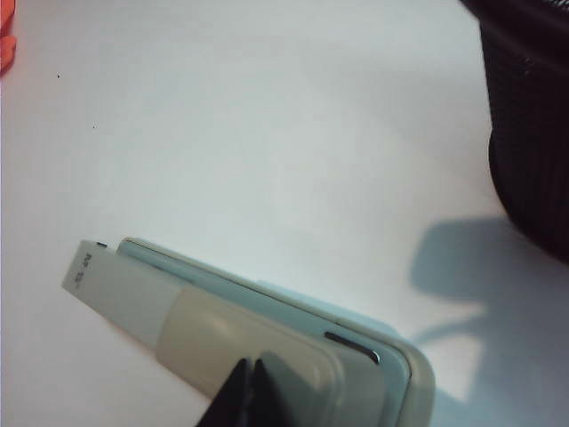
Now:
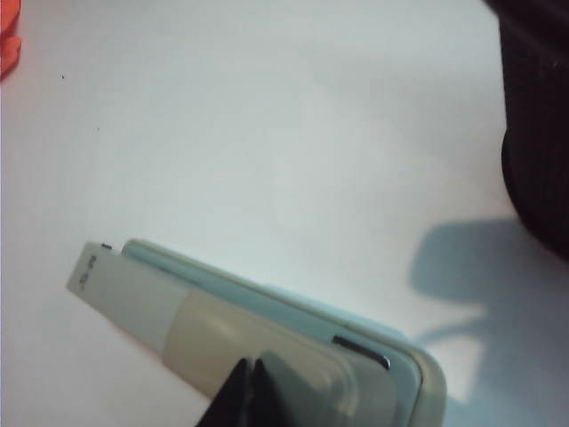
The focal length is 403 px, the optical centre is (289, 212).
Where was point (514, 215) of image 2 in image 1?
[503, 213]
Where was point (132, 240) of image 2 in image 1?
[126, 239]
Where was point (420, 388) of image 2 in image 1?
[409, 381]
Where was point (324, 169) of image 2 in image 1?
[318, 168]
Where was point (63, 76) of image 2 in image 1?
[59, 75]
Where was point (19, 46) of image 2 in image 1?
[14, 45]
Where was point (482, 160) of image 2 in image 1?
[473, 160]
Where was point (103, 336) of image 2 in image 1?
[99, 334]
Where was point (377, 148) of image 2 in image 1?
[371, 147]
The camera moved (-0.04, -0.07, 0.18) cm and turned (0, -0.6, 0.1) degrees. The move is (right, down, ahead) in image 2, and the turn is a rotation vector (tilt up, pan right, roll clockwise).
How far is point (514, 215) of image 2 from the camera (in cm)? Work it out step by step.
In image 1: (503, 213)
Lens distortion: small
Corrected for the turn = (503, 213) rotated by (0, 0.6, -0.1) degrees = (508, 213)
Shift in x = 508 - 514 = -6 px, too small to triangulate
Depth by eye ~ 13.1 cm
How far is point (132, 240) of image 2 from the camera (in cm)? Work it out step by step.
In image 1: (126, 239)
Lens distortion: small
Corrected for the turn = (126, 239) rotated by (0, 0.6, -0.1) degrees = (131, 239)
Shift in x = 131 - 132 = -1 px, too small to triangulate
Depth by eye ~ 21.6 cm
